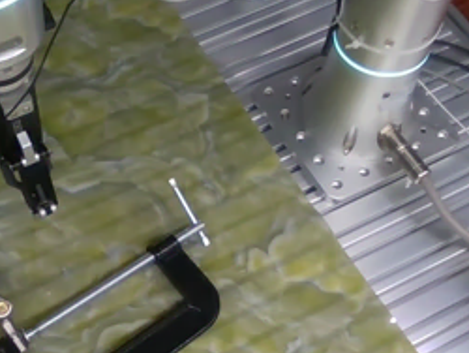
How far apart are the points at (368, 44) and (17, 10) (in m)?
0.510
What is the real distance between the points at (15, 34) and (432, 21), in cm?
53.8
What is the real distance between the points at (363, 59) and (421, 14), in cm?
9.9
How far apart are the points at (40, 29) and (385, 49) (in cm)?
48.2
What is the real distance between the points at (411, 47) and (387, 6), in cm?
7.4
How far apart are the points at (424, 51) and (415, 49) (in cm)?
2.4
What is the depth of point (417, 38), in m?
1.031
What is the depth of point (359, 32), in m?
1.048
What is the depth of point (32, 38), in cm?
73.8
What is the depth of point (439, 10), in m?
1.006
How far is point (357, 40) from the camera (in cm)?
105.9
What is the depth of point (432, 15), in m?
1.006
